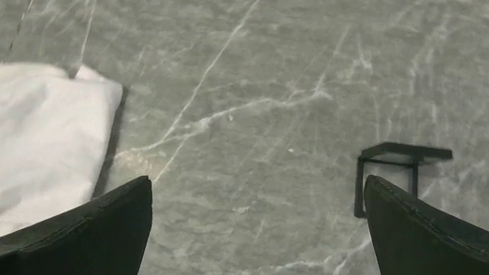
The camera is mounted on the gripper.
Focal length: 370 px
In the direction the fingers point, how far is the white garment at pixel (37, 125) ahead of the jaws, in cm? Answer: 17.3 centimetres.
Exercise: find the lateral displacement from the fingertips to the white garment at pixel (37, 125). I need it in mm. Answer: Left: 242 millimetres.
